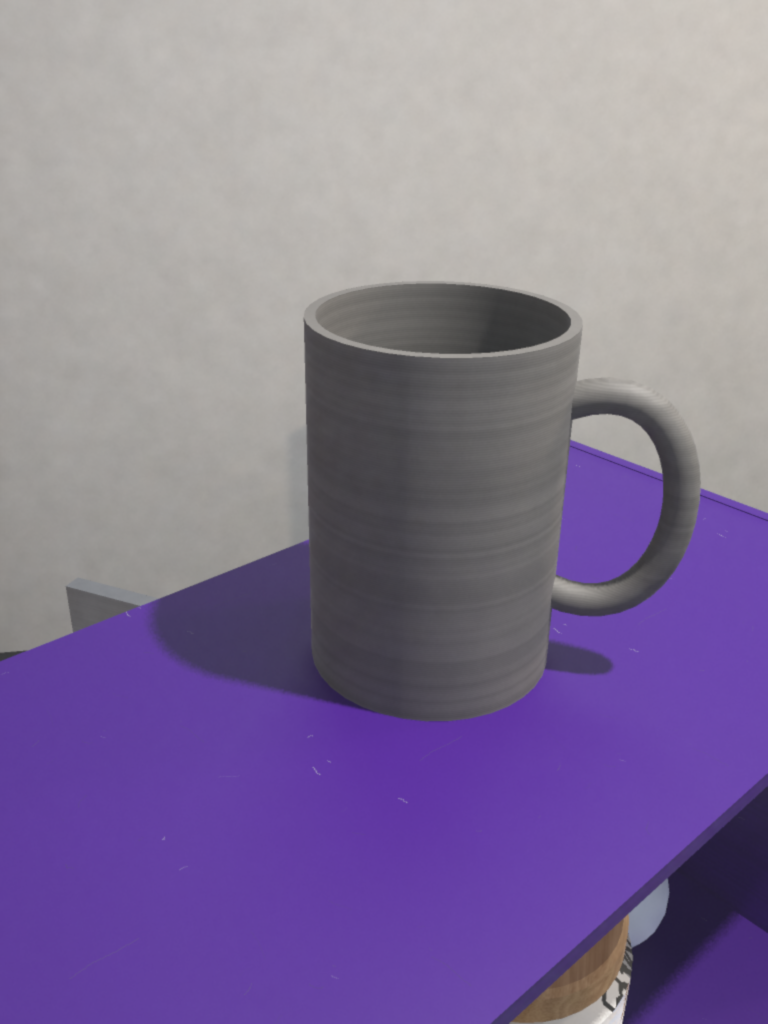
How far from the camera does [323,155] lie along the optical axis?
2148 mm

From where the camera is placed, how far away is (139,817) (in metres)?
0.243

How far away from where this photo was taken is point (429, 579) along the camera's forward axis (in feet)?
0.840

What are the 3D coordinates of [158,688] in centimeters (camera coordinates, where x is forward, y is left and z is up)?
(28.9, 6.7, -5.2)

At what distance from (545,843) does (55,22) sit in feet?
6.994

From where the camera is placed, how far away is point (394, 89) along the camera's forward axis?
2111mm

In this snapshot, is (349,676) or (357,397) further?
(349,676)

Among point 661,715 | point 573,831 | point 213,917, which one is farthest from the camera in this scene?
point 661,715

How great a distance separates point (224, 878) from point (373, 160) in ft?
6.987

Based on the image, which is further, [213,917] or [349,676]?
[349,676]

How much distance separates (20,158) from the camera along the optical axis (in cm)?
205.0

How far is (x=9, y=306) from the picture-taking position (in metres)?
2.182

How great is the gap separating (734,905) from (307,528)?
2.132 metres

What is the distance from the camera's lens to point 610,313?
2429 mm

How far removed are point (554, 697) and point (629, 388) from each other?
0.094 metres

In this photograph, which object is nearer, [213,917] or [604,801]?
[213,917]

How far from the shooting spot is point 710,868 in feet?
1.542

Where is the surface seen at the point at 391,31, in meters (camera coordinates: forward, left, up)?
(2.059, -0.016, 1.016)

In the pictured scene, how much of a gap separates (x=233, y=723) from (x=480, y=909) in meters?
0.090

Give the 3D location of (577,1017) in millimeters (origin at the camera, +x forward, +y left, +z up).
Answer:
(318, -63, -165)

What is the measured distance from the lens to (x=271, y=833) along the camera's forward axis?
0.239 metres

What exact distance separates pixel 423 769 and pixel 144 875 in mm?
76

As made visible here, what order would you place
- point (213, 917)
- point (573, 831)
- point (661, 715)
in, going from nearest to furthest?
point (213, 917)
point (573, 831)
point (661, 715)
